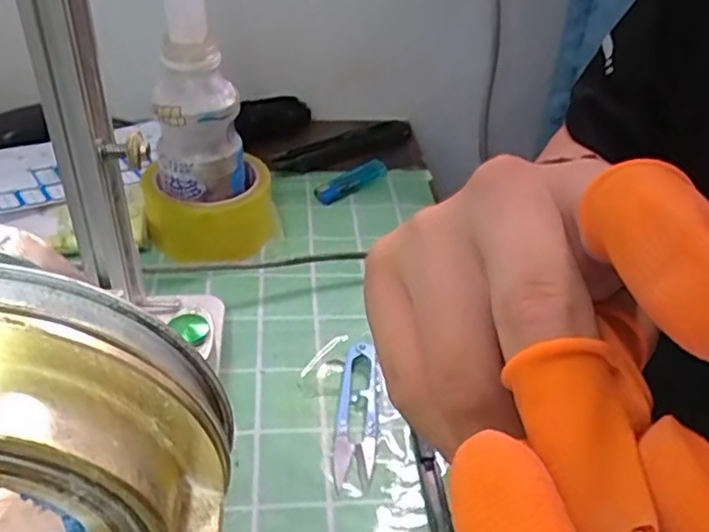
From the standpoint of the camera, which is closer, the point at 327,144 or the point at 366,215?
the point at 366,215

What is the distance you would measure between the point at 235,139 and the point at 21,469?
35.7cm

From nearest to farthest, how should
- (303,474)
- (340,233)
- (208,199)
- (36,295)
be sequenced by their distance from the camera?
(36,295) → (303,474) → (208,199) → (340,233)

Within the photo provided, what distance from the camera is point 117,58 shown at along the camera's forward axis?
559 mm

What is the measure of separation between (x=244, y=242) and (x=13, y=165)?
0.221m

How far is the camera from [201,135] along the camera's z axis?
45.5 centimetres

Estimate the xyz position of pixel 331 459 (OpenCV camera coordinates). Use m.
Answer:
(-0.013, 0.108, 0.366)

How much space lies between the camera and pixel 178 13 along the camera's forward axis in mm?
419

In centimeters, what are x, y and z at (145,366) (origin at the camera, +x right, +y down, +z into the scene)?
(-5.2, 2.5, 16.2)

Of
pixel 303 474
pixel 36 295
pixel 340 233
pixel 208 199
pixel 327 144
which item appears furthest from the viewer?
pixel 327 144

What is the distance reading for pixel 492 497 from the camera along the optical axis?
0.108m

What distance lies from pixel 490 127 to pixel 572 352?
0.582m

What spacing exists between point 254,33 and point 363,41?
0.155 metres

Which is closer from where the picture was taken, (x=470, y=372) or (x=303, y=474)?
(x=470, y=372)

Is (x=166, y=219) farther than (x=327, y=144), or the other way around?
(x=327, y=144)

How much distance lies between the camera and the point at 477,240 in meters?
0.169

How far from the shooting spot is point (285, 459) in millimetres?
365

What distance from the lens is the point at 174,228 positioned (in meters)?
0.486

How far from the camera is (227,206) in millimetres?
482

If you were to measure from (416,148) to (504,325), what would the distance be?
55.0 centimetres

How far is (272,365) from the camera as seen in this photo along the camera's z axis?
42.0 centimetres

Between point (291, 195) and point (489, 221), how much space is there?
42.5 centimetres

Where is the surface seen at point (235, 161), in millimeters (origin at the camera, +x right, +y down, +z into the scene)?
(-88, -77, 484)
